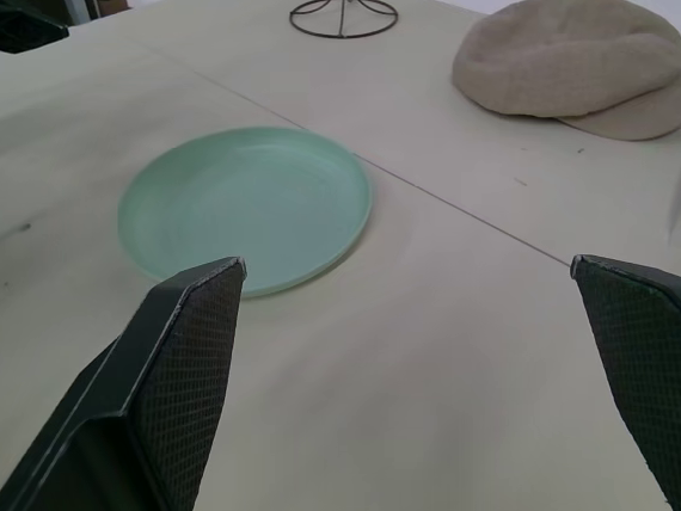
[request] How far back from the lens is the spot at pixel [318, 231] in cm? Just the number.
[reply] 35.8
[request] From the camera, how far is the spot at pixel [241, 129] in cm? Just the number.
[reply] 43.9
[request] What is the distance between the spot at pixel [204, 242] and the spot at pixel [327, 30], measured point to point in cm? Just the number.
[reply] 43.7
[request] How far back from the lens is the spot at pixel [327, 30] in cm? Just the number.
[reply] 65.2
[request] How far are the spot at pixel [241, 129] and the spot at pixel [200, 297] from each other in cm? Just the number.
[reply] 38.9
[request] How far does the spot at pixel [200, 297] lie from the point of view of this shot in cm? Just the number.
[reply] 7.7
[request] Can you estimate how far the spot at pixel [73, 205] is from the spot at pixel [392, 217] in cm? Just the number.
[reply] 26.3
[request] what is distance of the spot at pixel [73, 205] to the camera
Measure in cm. Just the number.
[reply] 38.7
